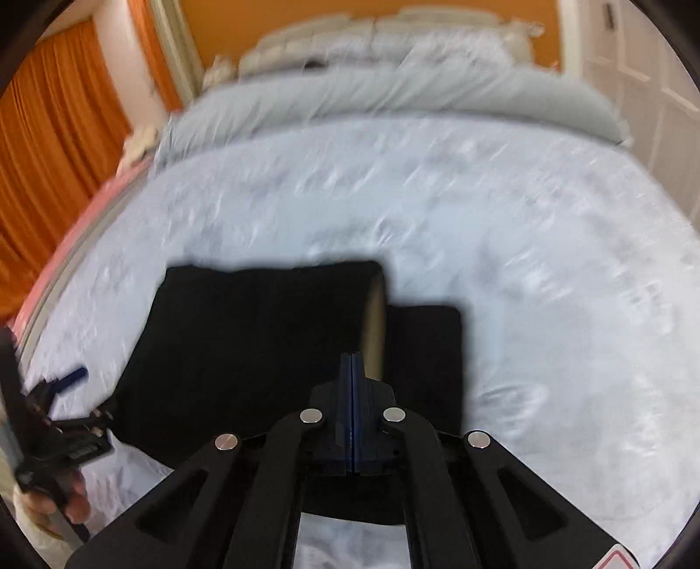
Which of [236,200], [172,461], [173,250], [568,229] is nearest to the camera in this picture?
[172,461]

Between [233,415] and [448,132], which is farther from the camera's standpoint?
[448,132]

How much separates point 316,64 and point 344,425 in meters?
1.347

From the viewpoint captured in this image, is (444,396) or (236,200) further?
(236,200)

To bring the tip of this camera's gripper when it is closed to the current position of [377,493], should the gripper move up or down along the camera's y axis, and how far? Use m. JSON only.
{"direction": "down", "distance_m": 0.091}

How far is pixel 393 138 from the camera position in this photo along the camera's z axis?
50.9 cm

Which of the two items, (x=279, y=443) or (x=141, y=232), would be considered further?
(x=141, y=232)

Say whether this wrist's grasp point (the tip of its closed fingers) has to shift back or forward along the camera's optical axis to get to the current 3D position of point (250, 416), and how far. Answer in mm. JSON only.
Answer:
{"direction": "forward", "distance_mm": 57}

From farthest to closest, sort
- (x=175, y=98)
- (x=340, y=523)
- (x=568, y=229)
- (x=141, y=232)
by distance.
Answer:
(x=175, y=98)
(x=141, y=232)
(x=568, y=229)
(x=340, y=523)

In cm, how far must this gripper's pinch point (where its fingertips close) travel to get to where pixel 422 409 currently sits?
8.1

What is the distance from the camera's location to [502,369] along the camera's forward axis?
191 millimetres

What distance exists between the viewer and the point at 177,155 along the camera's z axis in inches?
34.17

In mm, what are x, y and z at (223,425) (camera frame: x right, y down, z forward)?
(-104, 106, 184)

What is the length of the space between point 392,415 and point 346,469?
0.070 ft

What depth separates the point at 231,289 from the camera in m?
0.267

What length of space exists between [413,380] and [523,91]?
772 millimetres

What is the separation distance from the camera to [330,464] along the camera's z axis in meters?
0.064

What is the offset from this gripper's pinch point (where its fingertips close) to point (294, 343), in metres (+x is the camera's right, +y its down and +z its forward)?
(-0.048, 0.004, 0.089)

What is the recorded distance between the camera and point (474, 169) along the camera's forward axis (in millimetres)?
379

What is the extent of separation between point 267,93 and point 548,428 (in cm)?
108.4

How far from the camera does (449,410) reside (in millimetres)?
175

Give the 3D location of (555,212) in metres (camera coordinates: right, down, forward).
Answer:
(0.283, -0.114, 0.286)

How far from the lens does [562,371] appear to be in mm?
172

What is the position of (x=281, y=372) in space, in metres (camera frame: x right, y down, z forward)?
(-0.055, 0.061, 0.205)

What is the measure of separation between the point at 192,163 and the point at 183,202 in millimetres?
393

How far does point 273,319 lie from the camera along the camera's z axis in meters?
0.236

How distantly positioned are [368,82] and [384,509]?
2.917 feet
